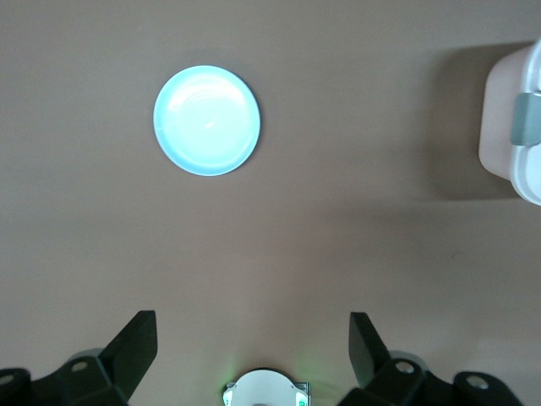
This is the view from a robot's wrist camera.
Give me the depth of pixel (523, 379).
approx. 69.0 cm

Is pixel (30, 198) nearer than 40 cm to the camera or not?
no

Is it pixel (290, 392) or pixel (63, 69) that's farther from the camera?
pixel (290, 392)

